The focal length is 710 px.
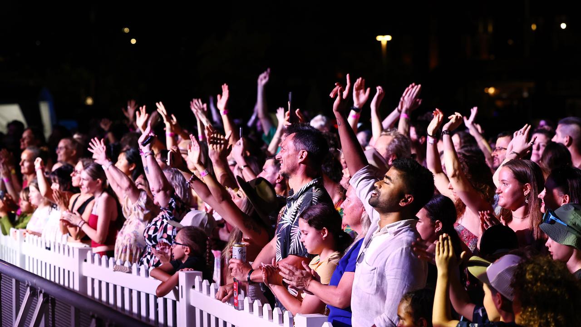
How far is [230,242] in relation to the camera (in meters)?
5.11

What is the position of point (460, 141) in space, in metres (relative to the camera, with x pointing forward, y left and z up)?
(7.48, -1.81, 0.23)

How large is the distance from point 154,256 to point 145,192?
2.77 ft

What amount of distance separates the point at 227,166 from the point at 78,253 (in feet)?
4.87

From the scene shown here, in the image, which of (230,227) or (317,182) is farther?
(230,227)

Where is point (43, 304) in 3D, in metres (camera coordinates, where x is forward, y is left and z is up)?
(4.47, 1.57, -0.89)

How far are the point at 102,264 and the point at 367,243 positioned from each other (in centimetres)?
287

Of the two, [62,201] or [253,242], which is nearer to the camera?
[253,242]

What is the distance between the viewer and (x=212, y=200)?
16.4ft

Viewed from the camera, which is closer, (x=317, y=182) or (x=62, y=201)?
(x=317, y=182)

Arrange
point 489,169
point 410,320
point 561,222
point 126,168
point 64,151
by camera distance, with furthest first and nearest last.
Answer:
point 64,151 → point 126,168 → point 489,169 → point 561,222 → point 410,320

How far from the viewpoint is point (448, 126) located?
561 cm

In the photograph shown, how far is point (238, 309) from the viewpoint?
4.12 m

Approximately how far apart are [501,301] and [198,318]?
2.45m

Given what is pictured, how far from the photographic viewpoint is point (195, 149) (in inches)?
212

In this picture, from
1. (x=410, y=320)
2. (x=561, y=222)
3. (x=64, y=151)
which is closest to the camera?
(x=410, y=320)

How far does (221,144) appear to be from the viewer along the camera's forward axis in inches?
213

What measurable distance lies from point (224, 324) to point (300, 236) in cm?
73

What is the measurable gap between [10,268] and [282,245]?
199 centimetres

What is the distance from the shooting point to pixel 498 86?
32188mm

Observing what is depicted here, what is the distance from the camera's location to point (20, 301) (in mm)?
5426

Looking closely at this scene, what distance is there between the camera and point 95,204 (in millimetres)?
7016

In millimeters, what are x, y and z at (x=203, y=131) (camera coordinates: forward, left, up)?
(8812, 1087, 394)
